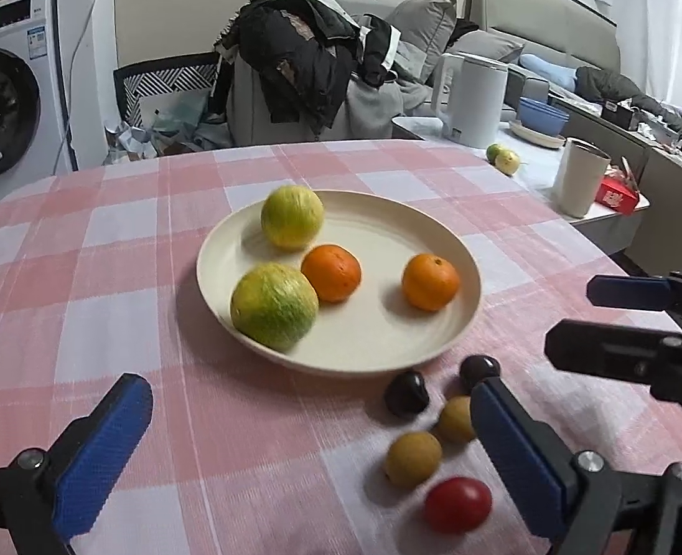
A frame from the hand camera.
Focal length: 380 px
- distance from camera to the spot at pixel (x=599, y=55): 242 cm
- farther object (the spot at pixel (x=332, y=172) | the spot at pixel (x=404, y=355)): the spot at pixel (x=332, y=172)
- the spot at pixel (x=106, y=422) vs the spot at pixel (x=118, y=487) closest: the spot at pixel (x=106, y=422)
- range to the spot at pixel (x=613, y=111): 115 cm
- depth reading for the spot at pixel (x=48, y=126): 111 cm
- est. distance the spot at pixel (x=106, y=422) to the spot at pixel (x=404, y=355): 22 cm
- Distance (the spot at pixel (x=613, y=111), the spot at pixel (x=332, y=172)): 140 cm
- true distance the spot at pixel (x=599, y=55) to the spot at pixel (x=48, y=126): 400 cm
